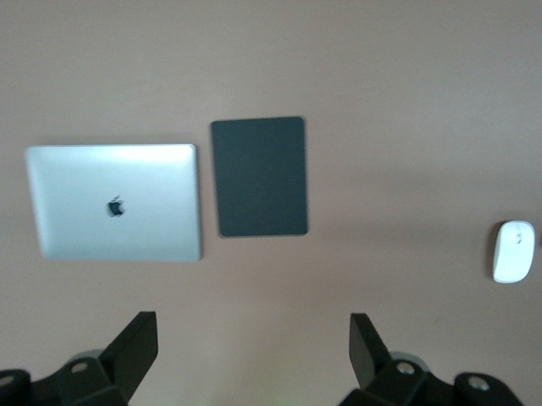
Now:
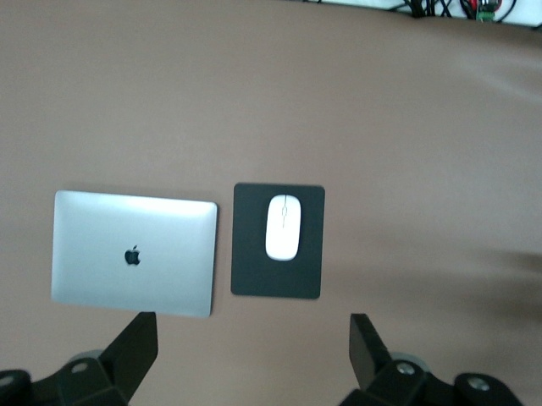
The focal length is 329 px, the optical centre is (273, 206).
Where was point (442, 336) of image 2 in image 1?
[433, 261]
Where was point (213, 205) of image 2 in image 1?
[191, 147]
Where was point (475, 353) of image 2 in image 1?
[466, 275]
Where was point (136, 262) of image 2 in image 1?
[120, 213]
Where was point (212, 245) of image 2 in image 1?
[193, 189]
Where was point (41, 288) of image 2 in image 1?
[31, 246]
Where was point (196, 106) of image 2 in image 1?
[158, 40]
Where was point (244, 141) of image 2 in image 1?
[215, 75]
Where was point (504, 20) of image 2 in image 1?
out of view
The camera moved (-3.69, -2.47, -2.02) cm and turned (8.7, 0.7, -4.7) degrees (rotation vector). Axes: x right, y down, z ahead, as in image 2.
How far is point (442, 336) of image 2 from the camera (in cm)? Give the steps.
Match in image 1: (433, 261)
Lens distortion: small
Corrected for the turn = (433, 261) rotated by (-8.7, -0.7, 4.7) degrees = (427, 327)
Shift in x = 427 − 442 = -15 px
Pixels from centre = 427 − 273 = 154 px
Depth = (focal length × move right − pixels from centre × move ahead) ÷ shift = (329 × (-3.69) − 154 × (-2.02)) ÷ (-15) = (-1214.01 − (-311.08)) ÷ (-15) = -902.93 ÷ (-15) = 60.2 cm
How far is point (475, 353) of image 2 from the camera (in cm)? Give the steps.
Match in image 1: (466, 275)
Lens distortion: small
Corrected for the turn = (466, 275) rotated by (-8.7, -0.7, 4.7) degrees = (461, 345)
Shift in x = 461 − 475 = -14 px
Pixels from centre = 461 − 273 = 188 px
Depth = (focal length × move right − pixels from centre × move ahead) ÷ shift = (329 × (-3.69) − 188 × (-2.02)) ÷ (-14) = (-1214.01 − (-379.76)) ÷ (-14) = -834.25 ÷ (-14) = 59.6 cm
